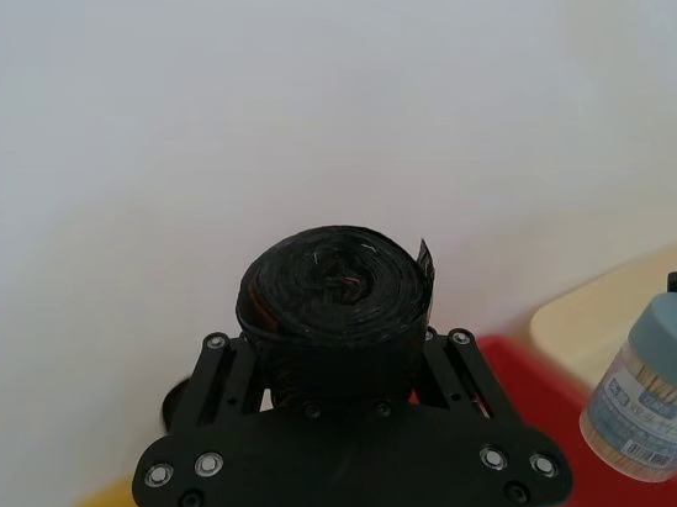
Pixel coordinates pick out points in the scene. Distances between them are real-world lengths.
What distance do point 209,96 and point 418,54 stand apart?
142mm

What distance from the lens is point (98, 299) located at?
268 mm

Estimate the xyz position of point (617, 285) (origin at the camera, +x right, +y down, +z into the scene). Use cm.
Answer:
(29.3, 3.4, 51.8)

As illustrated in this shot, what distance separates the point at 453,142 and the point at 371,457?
29.0 cm

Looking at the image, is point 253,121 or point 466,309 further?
point 466,309

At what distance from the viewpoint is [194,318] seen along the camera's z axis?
30.2 centimetres

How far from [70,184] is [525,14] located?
0.32 meters

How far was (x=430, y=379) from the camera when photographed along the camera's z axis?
0.14 m

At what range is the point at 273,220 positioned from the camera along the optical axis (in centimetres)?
30.7

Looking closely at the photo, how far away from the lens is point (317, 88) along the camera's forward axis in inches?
11.43

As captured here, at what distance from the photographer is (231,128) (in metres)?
0.27

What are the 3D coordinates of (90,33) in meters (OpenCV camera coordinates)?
(-0.116, -0.103, 0.222)

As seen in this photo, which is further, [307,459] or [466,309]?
[466,309]

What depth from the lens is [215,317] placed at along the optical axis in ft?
1.01

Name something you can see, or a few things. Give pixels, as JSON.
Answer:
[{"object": "clear jar", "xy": [656, 384]}, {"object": "white label", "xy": [639, 412]}]

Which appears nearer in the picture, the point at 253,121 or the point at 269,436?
the point at 269,436

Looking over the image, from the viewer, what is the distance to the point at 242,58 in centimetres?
26.1

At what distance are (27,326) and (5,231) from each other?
54 millimetres
